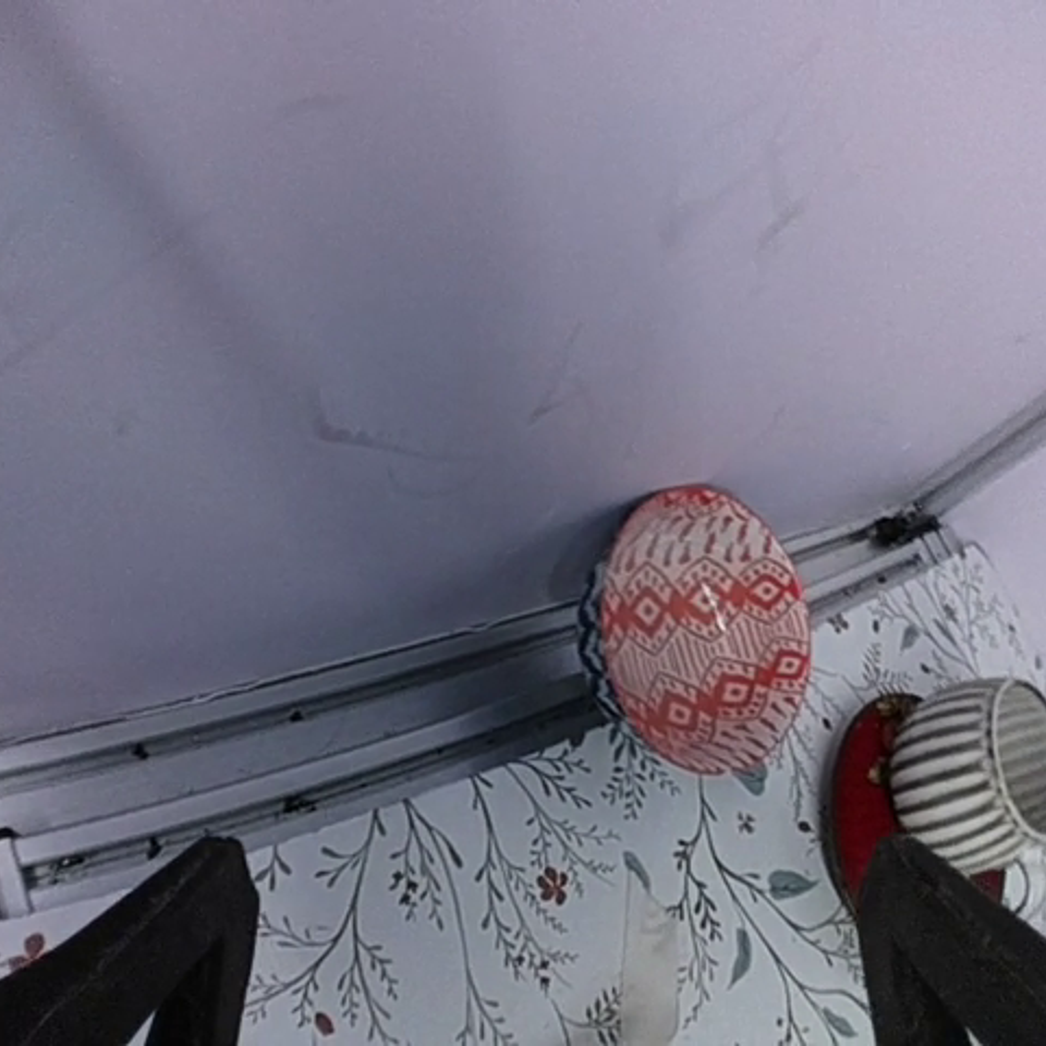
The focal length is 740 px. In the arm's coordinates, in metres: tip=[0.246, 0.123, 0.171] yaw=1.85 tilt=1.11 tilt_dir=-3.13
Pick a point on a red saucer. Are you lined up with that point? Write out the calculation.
Red saucer: at (859, 818)
Going straight down, the gripper lands at: (323, 916)
Offset right in the image ~ 0.241 m
Offset up in the image ~ 0.047 m
Image right, in the arm's axes = (cos(yaw), sin(yaw)) = (cos(1.85), sin(1.85)) = (-0.276, 0.961)
Image up, in the arm's axes = (-sin(yaw), cos(yaw)) = (-0.961, -0.276)
Move = offset right * image right + offset up * image up = 0.241 * (-0.276, 0.961) + 0.047 * (-0.961, -0.276) = (-0.112, 0.219) m
Target = tip + move = (0.246, 0.123) + (-0.112, 0.219) = (0.134, 0.342) m
Distance to move = sqrt((-0.112)**2 + 0.219**2) = 0.246 m
Lined up (within 0.02 m)? 0.246 >= 0.02, so no
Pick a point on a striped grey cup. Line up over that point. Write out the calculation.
Striped grey cup: at (981, 757)
Going straight down, the gripper lands at: (323, 916)
Offset right in the image ~ 0.265 m
Offset up in the image ~ 0.061 m
Image right, in the arm's axes = (cos(yaw), sin(yaw)) = (cos(1.85), sin(1.85)) = (-0.276, 0.961)
Image up, in the arm's axes = (-sin(yaw), cos(yaw)) = (-0.961, -0.276)
Move = offset right * image right + offset up * image up = 0.265 * (-0.276, 0.961) + 0.061 * (-0.961, -0.276) = (-0.132, 0.238) m
Target = tip + move = (0.246, 0.123) + (-0.132, 0.238) = (0.114, 0.361) m
Distance to move = sqrt((-0.132)**2 + 0.238**2) = 0.272 m
Lined up before the move (within 0.02 m)? 0.272 >= 0.02, so no
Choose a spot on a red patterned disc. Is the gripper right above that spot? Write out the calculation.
Red patterned disc: at (704, 615)
Going straight down, the gripper lands at: (323, 916)
Offset right in the image ~ 0.157 m
Offset up in the image ~ 0.143 m
Image right, in the arm's axes = (cos(yaw), sin(yaw)) = (cos(1.85), sin(1.85)) = (-0.276, 0.961)
Image up, in the arm's axes = (-sin(yaw), cos(yaw)) = (-0.961, -0.276)
Move = offset right * image right + offset up * image up = 0.157 * (-0.276, 0.961) + 0.143 * (-0.961, -0.276) = (-0.181, 0.111) m
Target = tip + move = (0.246, 0.123) + (-0.181, 0.111) = (0.065, 0.234) m
Distance to move = sqrt((-0.181)**2 + 0.111**2) = 0.212 m
Lined up (within 0.02 m)? 0.212 >= 0.02, so no
